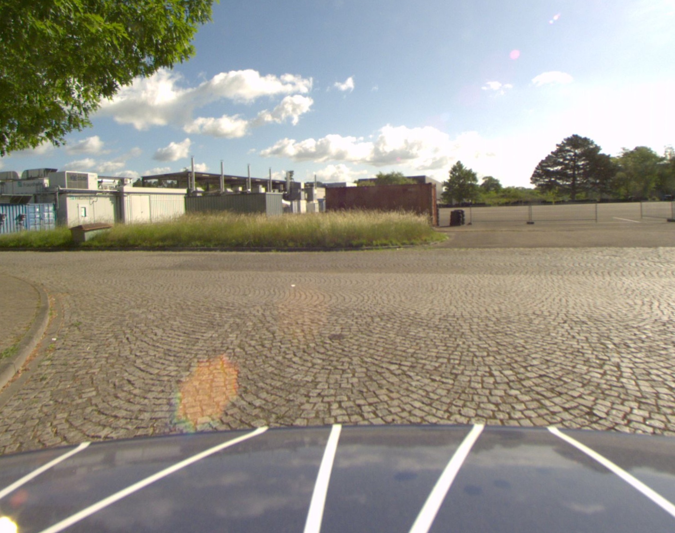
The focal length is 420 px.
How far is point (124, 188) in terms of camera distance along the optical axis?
42558 mm

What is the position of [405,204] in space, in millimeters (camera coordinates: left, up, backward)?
(-3700, 3404, -22634)

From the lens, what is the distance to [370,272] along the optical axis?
1019 cm

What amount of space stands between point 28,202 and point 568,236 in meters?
39.1

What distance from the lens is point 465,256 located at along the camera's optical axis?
13.0 meters

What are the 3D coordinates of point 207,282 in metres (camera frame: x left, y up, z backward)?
(3.07, -0.35, -10.02)

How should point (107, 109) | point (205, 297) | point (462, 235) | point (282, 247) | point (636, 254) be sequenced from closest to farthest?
point (107, 109) < point (205, 297) < point (636, 254) < point (282, 247) < point (462, 235)

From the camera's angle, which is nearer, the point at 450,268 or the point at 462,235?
the point at 450,268

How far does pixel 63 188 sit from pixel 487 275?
39.7 m

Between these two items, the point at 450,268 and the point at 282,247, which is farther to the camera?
the point at 282,247

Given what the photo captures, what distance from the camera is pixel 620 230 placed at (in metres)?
19.0

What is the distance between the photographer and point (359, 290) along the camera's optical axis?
8.15 metres

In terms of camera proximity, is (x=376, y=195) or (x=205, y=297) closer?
(x=205, y=297)

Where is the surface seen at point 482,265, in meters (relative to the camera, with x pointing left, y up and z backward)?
(-3.64, 0.06, -10.63)

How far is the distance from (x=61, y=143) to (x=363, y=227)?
11.7 metres

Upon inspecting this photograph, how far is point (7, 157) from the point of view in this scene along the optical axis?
6956mm

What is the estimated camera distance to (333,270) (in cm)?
1089

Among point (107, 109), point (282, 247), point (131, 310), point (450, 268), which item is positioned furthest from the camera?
point (282, 247)

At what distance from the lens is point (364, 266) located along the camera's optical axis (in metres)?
11.3

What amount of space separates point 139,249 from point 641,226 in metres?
23.9

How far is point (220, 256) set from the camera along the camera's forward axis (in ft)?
51.6

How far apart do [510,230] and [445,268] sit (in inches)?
465

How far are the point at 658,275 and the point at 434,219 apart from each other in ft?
48.6
